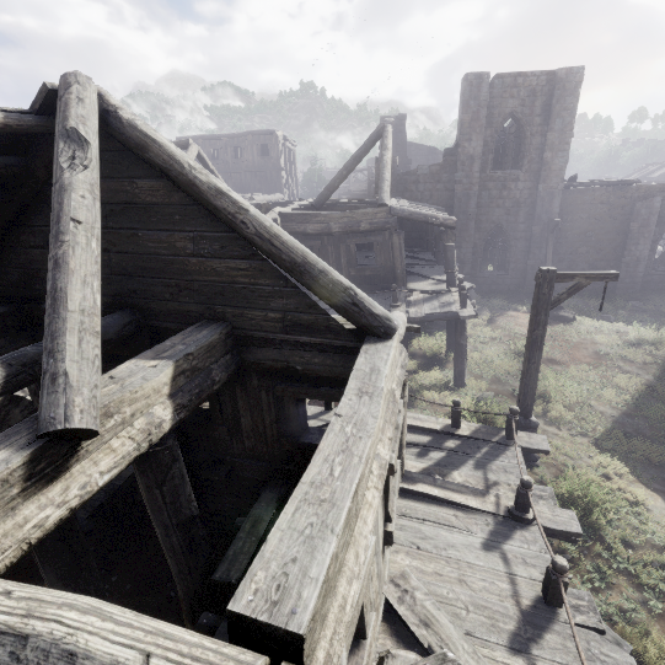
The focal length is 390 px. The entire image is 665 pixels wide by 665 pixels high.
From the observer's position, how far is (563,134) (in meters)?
22.6

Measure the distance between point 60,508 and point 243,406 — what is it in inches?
144

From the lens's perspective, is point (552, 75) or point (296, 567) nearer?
point (296, 567)

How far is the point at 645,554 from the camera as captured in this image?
723cm

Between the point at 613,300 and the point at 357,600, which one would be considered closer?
the point at 357,600

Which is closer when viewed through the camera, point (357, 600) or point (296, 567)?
point (296, 567)

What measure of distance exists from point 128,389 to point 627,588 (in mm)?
8440

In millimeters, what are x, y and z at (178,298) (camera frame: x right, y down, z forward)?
(-2390, -523, 6050)

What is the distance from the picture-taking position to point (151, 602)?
677cm

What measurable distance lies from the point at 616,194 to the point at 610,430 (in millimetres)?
17731

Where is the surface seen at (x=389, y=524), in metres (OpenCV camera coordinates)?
(0.73, 2.51, 5.06)

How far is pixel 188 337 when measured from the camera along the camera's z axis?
17.5 ft

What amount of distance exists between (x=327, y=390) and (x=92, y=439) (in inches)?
129

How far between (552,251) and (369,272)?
1544cm

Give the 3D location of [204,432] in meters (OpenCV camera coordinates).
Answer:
(-2.39, 1.87, 7.20)

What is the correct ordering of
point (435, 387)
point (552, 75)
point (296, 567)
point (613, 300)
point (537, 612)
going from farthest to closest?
point (613, 300), point (552, 75), point (435, 387), point (537, 612), point (296, 567)

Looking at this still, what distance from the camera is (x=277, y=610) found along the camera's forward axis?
183 cm

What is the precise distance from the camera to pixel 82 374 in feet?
10.8

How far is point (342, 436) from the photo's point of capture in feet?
10.9

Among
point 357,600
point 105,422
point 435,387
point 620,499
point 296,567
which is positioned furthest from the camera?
point 435,387

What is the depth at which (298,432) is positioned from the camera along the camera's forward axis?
21.8 feet

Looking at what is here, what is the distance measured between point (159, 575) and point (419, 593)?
5279 mm

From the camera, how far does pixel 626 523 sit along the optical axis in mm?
7832
